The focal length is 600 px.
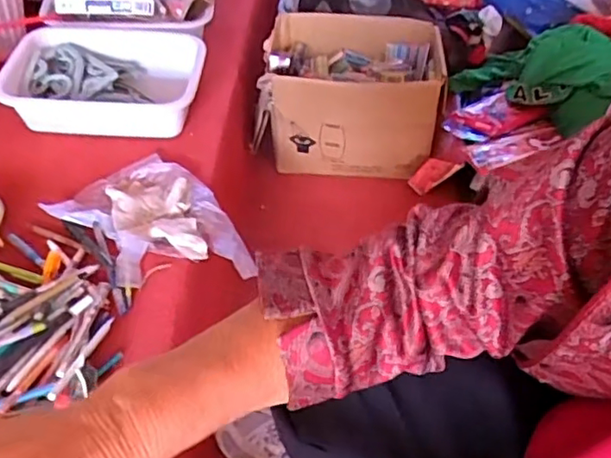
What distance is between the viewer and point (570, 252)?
25.4cm

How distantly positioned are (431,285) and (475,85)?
1.002m

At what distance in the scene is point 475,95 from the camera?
1.182 metres

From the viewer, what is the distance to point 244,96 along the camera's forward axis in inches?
43.35

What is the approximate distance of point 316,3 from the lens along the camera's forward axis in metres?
1.160

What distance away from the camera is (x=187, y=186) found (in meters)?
0.868

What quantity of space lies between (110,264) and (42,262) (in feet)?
0.297

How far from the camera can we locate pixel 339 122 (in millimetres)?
1066

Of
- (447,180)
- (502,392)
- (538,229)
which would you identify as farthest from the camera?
(447,180)

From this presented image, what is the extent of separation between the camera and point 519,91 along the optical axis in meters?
1.073

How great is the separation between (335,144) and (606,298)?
0.931 metres

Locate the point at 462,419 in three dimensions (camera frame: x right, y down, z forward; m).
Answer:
(0.104, 0.126, 0.386)

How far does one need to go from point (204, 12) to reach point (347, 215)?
0.444 meters

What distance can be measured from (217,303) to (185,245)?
8.8 centimetres

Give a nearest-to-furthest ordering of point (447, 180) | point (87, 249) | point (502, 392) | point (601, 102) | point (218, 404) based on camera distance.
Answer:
point (218, 404) < point (502, 392) < point (87, 249) < point (601, 102) < point (447, 180)

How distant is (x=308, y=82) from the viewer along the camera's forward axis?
998 millimetres

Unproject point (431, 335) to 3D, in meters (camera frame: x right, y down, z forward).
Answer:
(0.073, 0.061, 0.340)

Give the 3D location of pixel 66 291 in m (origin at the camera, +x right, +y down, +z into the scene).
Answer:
(-0.284, 0.075, 0.719)

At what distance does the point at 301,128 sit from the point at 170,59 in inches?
9.92

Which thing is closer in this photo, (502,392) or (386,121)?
(502,392)

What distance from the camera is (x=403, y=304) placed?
341 mm

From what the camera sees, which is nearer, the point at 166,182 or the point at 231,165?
the point at 166,182
